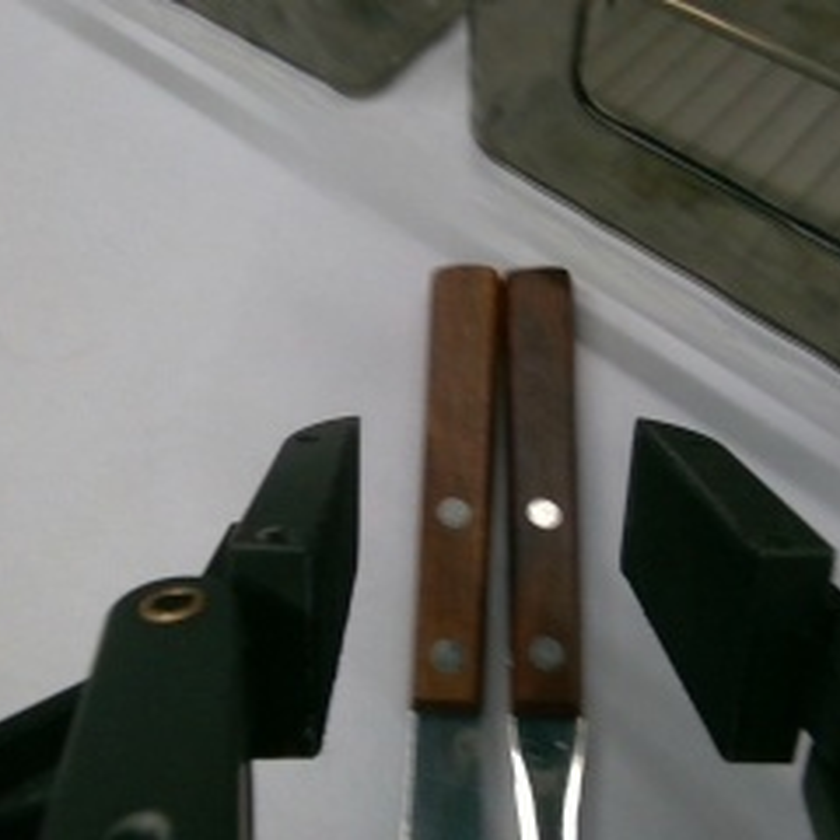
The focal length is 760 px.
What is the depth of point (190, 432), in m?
0.174
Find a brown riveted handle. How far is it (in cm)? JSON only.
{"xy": [467, 285], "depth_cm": 17.0}
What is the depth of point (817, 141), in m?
0.192
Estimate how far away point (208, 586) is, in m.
0.070
